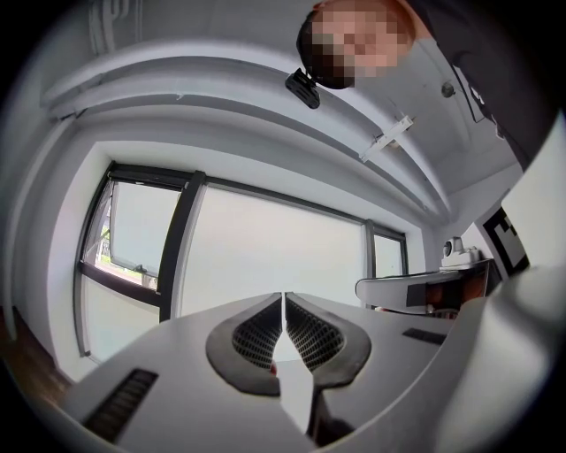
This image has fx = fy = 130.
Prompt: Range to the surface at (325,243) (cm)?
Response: about 115.1 centimeters

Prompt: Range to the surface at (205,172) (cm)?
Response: about 82.2 centimeters

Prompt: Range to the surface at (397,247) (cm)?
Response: about 150.5 centimeters

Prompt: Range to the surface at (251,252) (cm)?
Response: about 91.4 centimeters

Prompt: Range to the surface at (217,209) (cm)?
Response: about 89.9 centimeters

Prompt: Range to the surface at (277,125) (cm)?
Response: about 70.9 centimeters

